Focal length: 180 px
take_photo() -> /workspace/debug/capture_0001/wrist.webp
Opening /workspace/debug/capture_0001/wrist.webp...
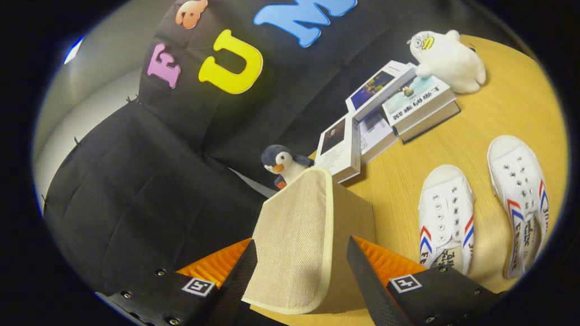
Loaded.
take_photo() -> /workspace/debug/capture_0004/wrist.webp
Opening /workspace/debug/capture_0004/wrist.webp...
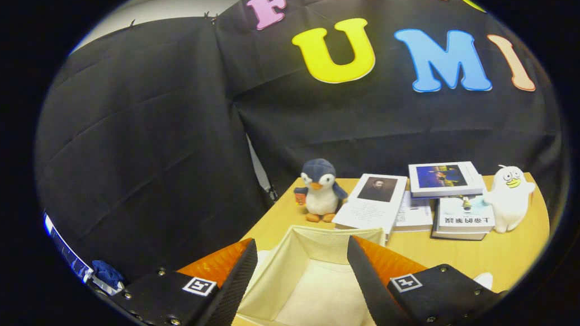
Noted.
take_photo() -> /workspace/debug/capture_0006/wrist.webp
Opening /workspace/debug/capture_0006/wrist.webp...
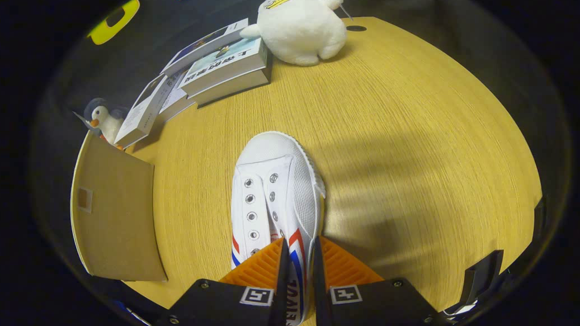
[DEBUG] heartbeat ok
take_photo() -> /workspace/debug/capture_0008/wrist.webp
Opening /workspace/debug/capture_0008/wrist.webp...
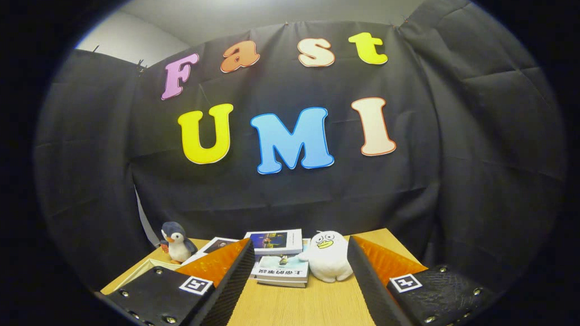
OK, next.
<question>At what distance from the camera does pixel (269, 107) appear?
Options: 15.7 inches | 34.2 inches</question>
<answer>34.2 inches</answer>
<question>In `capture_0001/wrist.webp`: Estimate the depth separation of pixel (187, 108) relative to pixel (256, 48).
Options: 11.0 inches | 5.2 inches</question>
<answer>11.0 inches</answer>
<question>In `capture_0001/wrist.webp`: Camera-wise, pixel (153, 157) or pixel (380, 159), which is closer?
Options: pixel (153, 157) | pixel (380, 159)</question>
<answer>pixel (380, 159)</answer>
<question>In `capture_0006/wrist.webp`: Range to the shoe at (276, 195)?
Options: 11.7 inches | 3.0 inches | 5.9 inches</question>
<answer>5.9 inches</answer>
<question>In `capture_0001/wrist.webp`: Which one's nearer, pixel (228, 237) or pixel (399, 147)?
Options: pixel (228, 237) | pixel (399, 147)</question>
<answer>pixel (399, 147)</answer>
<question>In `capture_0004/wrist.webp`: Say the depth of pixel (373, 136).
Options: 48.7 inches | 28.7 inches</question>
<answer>28.7 inches</answer>
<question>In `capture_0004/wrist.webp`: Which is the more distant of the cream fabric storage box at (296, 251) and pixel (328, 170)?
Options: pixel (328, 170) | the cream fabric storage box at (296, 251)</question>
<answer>pixel (328, 170)</answer>
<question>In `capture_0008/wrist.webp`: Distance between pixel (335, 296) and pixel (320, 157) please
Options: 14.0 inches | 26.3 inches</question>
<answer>26.3 inches</answer>
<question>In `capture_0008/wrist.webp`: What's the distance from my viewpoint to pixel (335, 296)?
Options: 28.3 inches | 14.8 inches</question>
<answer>14.8 inches</answer>
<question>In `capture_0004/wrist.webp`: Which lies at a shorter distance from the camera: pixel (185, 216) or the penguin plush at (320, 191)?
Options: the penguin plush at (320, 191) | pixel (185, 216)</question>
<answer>the penguin plush at (320, 191)</answer>
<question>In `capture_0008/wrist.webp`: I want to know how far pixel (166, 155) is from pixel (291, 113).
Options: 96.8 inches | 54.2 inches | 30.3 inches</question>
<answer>30.3 inches</answer>
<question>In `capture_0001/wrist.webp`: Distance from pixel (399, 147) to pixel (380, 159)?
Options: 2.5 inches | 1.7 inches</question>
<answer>2.5 inches</answer>
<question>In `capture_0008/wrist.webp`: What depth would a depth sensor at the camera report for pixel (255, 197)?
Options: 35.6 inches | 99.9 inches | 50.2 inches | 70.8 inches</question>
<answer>35.6 inches</answer>
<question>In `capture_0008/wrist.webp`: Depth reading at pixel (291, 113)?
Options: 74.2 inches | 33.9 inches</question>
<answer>33.9 inches</answer>
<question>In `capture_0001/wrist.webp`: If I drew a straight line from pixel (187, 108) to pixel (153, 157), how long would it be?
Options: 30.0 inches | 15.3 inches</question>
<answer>15.3 inches</answer>
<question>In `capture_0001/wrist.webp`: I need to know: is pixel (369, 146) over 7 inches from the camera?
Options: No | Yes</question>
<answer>Yes</answer>
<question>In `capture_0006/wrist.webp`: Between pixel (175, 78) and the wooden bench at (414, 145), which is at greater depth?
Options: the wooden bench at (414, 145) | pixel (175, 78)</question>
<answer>pixel (175, 78)</answer>
